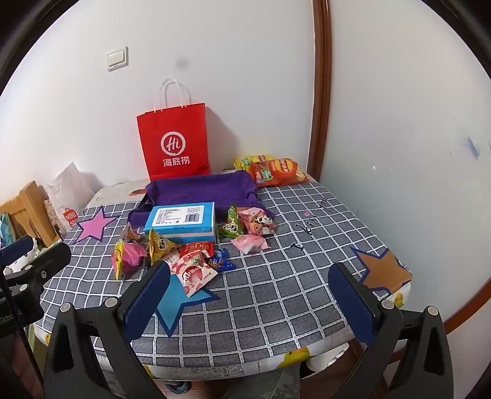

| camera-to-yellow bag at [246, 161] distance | 686 millimetres |
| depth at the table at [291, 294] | 299 millimetres |
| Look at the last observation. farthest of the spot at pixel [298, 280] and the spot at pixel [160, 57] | the spot at pixel [160, 57] |
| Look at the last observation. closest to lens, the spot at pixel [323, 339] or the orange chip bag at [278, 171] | the spot at pixel [323, 339] |
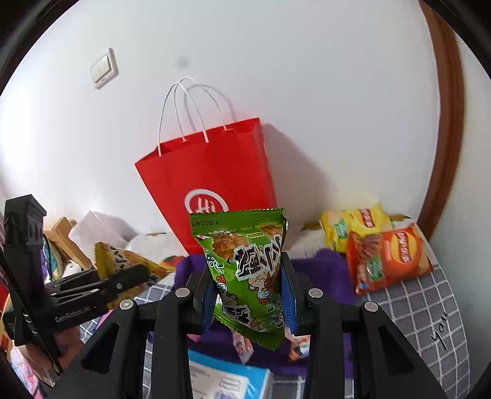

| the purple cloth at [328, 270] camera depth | 314 millimetres |
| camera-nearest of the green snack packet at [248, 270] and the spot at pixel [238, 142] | the green snack packet at [248, 270] |
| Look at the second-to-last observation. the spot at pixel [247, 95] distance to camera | 631 millimetres |
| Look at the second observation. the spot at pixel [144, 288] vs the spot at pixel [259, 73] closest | the spot at pixel [144, 288] |
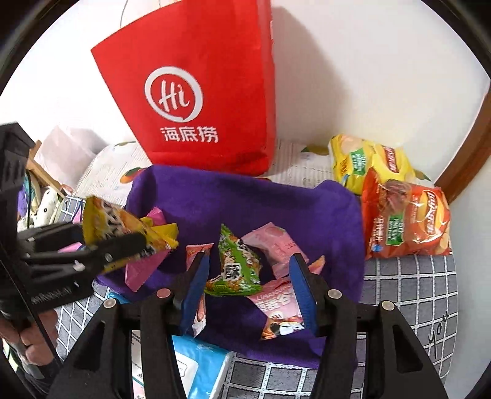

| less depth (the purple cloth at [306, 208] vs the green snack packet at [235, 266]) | the green snack packet |
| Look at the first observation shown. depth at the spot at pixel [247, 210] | 411 millimetres |
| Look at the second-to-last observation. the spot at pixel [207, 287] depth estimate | 83 millimetres |
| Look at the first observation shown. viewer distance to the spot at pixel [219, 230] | 431 millimetres |
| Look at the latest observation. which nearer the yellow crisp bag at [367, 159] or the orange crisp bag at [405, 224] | the orange crisp bag |
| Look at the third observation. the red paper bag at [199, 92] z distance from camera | 179 millimetres |
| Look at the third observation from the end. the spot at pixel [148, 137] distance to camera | 529 millimetres |
